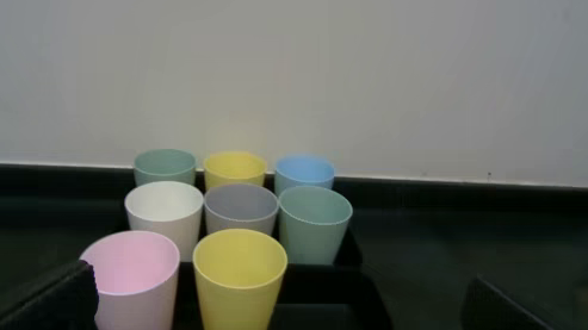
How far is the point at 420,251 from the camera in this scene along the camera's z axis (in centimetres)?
51.5

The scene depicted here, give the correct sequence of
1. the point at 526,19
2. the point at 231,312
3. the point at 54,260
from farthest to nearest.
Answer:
the point at 526,19 → the point at 54,260 → the point at 231,312

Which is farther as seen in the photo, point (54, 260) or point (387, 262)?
point (387, 262)

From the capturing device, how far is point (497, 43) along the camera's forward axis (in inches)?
20.78

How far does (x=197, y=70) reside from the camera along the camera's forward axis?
0.480 metres

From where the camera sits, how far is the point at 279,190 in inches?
18.69

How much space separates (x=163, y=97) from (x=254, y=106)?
0.118 meters

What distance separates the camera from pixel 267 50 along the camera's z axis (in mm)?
484

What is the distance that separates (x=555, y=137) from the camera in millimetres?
598

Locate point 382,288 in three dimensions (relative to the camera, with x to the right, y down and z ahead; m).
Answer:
(0.097, 0.139, 0.438)

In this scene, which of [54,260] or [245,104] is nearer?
[54,260]

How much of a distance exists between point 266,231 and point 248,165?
14.7cm

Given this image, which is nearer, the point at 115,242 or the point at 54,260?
the point at 115,242

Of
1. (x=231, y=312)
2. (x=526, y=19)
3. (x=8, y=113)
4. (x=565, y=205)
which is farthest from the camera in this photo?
(x=565, y=205)

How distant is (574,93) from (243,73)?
46.0 cm

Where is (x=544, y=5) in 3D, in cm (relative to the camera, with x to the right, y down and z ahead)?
(31.2, -20.0, 51.7)

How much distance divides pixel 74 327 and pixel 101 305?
0.216 meters

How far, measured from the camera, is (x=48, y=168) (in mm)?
485

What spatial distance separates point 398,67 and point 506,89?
159mm

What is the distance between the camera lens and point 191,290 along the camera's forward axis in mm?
362

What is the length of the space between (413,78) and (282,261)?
33.1 centimetres

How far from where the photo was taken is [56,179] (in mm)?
491

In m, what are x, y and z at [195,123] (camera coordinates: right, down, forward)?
(-0.133, -0.056, 0.508)
